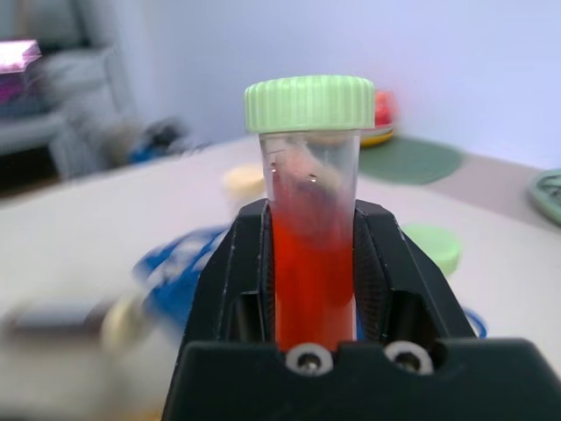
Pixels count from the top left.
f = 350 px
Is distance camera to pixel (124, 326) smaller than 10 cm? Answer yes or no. No
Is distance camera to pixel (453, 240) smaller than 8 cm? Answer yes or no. No
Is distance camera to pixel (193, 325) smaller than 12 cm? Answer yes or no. Yes
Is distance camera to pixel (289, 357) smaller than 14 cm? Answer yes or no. Yes
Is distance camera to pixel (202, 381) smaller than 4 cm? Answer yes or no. No
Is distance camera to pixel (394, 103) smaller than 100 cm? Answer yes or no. Yes
